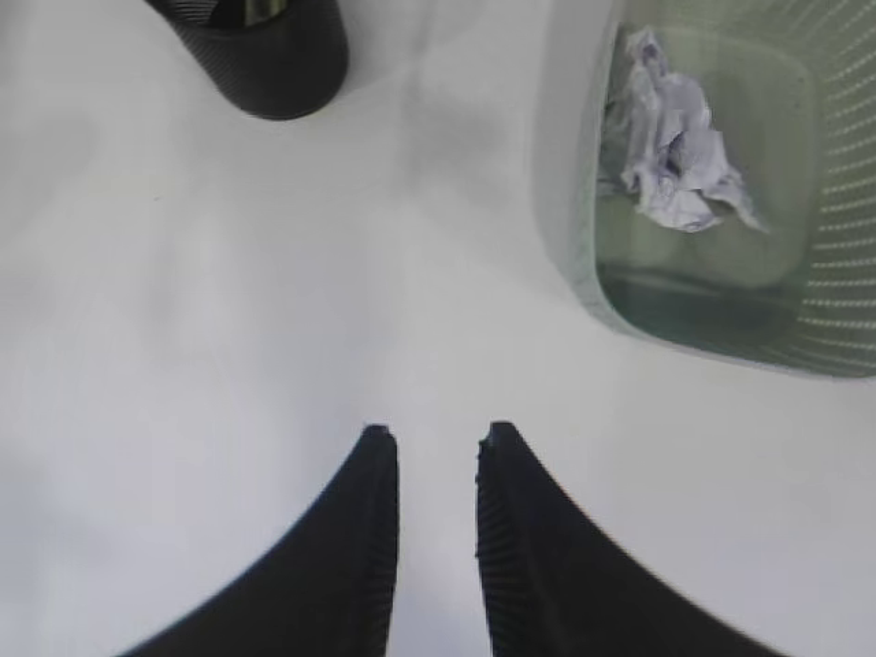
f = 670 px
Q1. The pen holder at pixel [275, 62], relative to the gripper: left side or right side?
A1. That's left.

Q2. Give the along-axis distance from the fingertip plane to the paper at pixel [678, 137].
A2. Roughly 22.2 cm.

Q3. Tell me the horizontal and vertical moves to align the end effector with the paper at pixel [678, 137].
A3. The offset is 12.0 cm right and 1.2 cm up.

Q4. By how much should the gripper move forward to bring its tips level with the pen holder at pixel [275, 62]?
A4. It's 22.4 cm.

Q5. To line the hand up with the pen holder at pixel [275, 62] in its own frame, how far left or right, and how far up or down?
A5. To center the pen holder at pixel [275, 62] on the tool axis, the gripper moves 6.7 cm left and 4.7 cm up.

